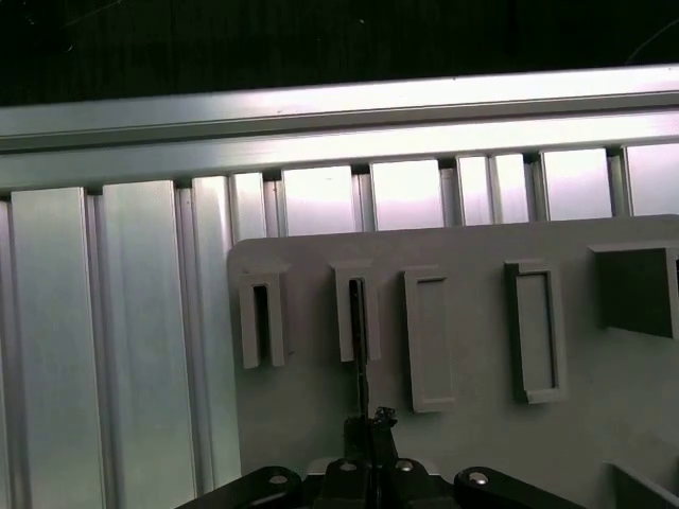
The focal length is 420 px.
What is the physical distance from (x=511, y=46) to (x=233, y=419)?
1.142 m

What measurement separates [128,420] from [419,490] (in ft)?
0.443

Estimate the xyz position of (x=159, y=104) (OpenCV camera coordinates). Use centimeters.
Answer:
(-7.9, -6.9, 18.5)

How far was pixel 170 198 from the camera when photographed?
0.606ft

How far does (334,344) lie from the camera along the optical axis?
180 millimetres

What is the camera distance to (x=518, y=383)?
0.177 m

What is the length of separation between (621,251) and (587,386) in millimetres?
61

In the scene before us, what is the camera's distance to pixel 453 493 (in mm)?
110

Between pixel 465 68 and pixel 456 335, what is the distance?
101.6 cm

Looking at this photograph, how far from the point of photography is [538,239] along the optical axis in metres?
0.184

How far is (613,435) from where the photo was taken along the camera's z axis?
7.22 inches

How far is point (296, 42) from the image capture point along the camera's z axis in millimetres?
1003

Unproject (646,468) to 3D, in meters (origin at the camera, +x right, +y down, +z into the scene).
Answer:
(0.136, 0.092, 0.184)

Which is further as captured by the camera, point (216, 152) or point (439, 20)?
point (439, 20)

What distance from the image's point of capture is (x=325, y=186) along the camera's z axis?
0.187m

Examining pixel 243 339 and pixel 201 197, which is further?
pixel 201 197

